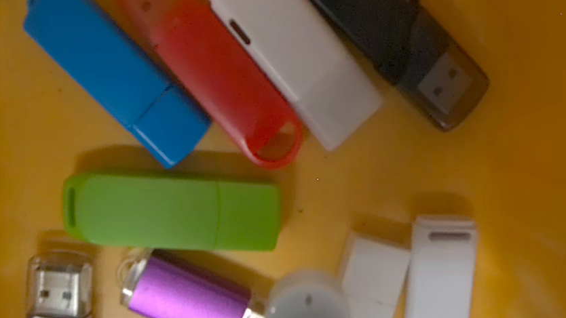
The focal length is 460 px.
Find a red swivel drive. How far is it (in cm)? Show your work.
Location: (176, 20)
Edge pixels: (180, 81), (234, 38)
Size in pixels = √((234 - 180)² + (81 - 38)²) = 69 px
Real size ≈ 1.7 cm
Distance from the camera = focal length × real size / size in pixels = 460 × 1.7 / 69 = 11.3 cm
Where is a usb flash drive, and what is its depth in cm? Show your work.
Location: (420, 60)
Edge pixels: (372, 63), (426, 11)
Size in pixels = √((426 - 372)² + (63 - 11)²) = 75 px
Real size ≈ 1.9 cm
Distance from the camera = focal length × real size / size in pixels = 460 × 1.9 / 75 = 11.7 cm
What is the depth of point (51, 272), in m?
0.12
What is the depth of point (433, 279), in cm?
13.2
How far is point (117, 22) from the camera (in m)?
0.12
